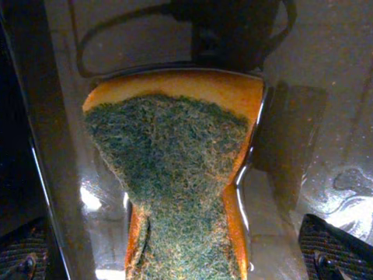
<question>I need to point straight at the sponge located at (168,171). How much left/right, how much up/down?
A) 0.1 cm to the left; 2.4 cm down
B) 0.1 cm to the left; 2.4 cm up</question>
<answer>B) 0.1 cm to the left; 2.4 cm up</answer>
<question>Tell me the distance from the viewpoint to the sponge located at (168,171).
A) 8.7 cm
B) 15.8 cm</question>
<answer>A) 8.7 cm</answer>
